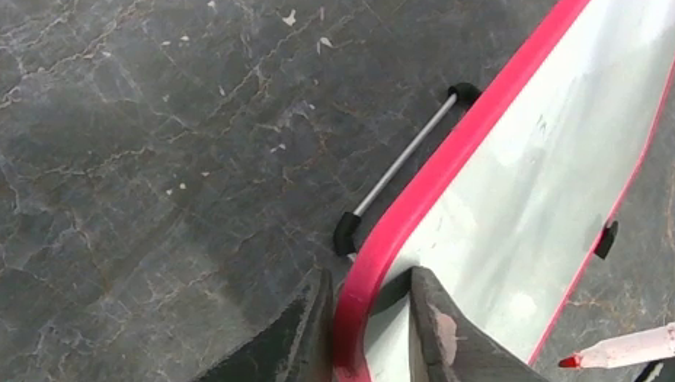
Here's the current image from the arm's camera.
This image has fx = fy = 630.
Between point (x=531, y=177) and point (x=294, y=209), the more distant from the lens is point (x=294, y=209).
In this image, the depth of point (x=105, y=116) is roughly 306 mm.
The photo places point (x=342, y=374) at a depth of 141 mm.
